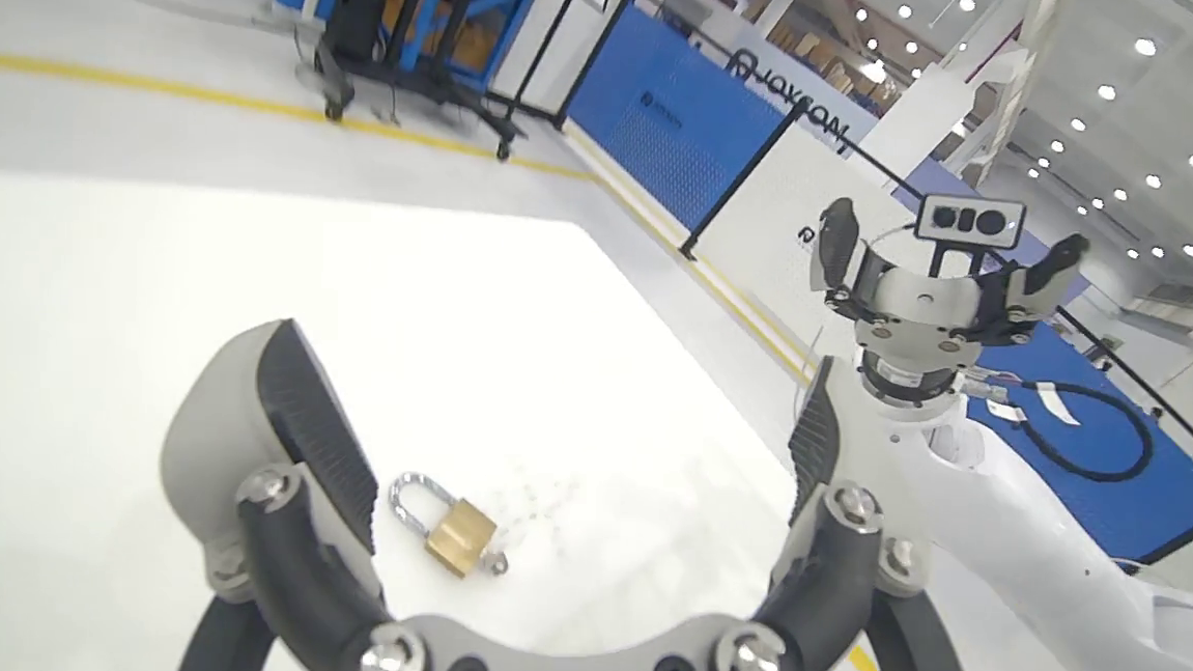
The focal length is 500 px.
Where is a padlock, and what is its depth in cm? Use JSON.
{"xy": [458, 541], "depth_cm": 32.8}
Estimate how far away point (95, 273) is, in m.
0.311
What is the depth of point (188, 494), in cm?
8.0
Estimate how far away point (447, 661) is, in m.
0.061
